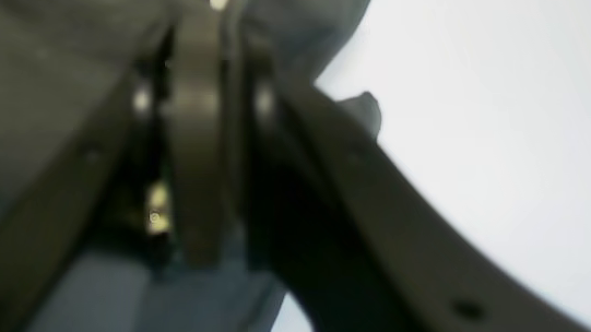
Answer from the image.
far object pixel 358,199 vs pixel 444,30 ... pixel 444,30
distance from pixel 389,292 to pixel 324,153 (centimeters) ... 2.4
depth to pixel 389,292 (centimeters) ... 6.6
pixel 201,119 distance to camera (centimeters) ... 9.1
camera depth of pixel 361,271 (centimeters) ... 7.3
